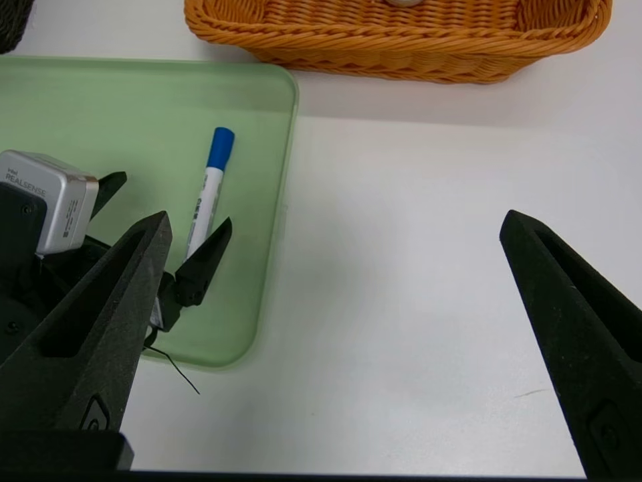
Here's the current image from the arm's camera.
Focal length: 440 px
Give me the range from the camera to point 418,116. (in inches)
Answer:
It's about 15.0 inches away.
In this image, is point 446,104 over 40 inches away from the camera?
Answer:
nope
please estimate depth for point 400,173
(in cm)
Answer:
36.7 centimetres.
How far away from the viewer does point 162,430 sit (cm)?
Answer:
Looks like 32.5 centimetres.
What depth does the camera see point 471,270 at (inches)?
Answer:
13.4 inches from the camera.
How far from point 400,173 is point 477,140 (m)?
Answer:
0.070 metres or so.
